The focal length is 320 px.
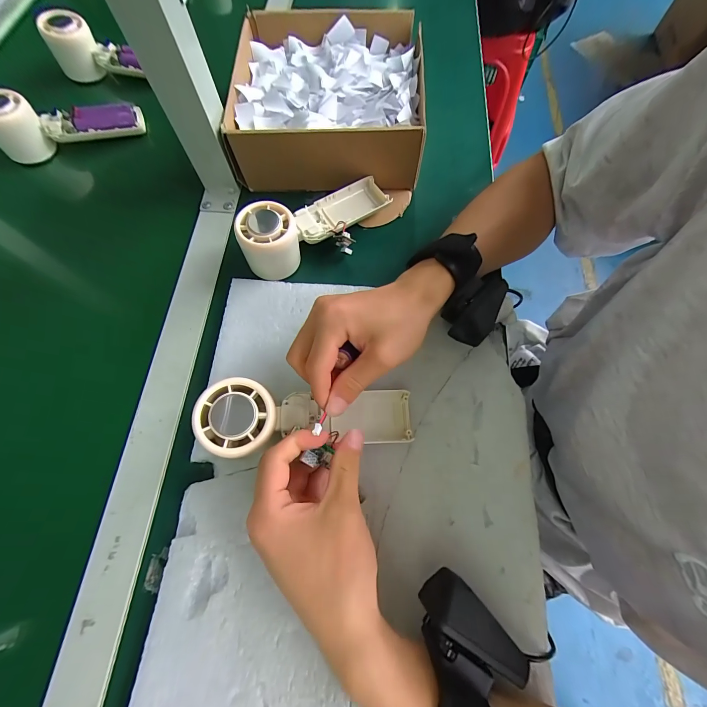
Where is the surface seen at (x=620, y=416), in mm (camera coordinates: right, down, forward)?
(187, 44, 226)

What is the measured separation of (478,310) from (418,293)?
6.6 cm

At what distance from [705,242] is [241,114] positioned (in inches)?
15.59

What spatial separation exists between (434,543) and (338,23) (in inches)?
21.93

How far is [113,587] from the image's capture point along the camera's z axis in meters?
0.247

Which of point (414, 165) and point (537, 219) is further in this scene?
point (414, 165)

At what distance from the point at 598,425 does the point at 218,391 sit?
11.04 inches

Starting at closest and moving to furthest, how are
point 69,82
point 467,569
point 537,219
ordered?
point 467,569, point 537,219, point 69,82

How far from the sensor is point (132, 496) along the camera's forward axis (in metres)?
0.269

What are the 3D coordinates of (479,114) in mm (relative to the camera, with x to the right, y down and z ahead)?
(247, -471, 636)

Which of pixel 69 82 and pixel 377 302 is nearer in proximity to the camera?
pixel 377 302

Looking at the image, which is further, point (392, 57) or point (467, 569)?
point (392, 57)

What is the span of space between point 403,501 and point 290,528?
0.110 metres

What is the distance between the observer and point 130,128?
16.05 inches

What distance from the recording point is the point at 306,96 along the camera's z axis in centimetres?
35.4

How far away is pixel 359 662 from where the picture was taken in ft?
0.534

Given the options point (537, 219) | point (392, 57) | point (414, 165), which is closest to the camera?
point (537, 219)

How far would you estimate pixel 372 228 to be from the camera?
0.362 meters

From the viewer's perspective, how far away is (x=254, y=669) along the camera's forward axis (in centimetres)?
22.1

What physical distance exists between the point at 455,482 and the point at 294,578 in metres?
0.147

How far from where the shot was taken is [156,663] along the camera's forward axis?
0.221 meters

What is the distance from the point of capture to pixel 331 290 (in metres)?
0.323

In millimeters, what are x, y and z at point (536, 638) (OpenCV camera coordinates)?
(129, 201, 228)
